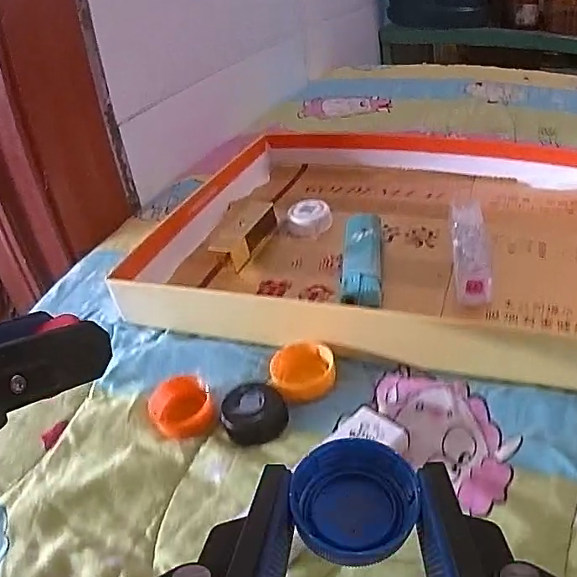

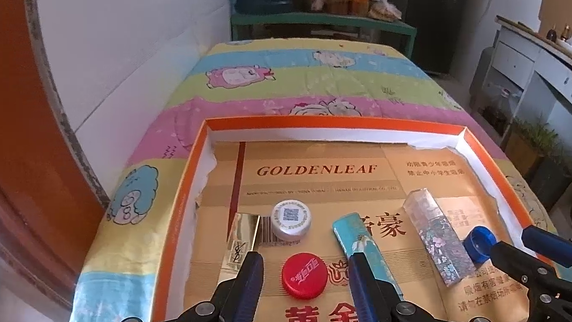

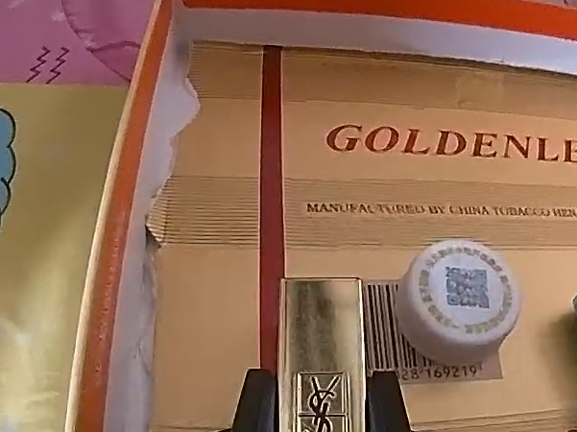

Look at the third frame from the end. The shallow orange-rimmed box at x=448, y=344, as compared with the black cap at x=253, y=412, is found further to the right in the image.
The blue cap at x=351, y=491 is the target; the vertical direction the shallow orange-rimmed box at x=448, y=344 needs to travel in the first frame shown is down.
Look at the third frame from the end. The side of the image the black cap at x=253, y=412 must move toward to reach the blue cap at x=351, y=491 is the right.
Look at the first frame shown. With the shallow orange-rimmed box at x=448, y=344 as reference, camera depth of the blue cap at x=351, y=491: closer.
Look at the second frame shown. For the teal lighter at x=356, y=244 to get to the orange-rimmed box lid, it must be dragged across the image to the left.
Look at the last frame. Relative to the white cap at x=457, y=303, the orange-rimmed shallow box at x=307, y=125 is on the left in the image.
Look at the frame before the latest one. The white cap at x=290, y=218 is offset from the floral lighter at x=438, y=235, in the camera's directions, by 11 centimetres to the left, 1 centimetre up and 1 centimetre forward.
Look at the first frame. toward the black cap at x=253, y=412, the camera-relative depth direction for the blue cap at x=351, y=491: farther
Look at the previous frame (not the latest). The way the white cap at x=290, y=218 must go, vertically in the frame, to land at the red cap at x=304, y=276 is down.
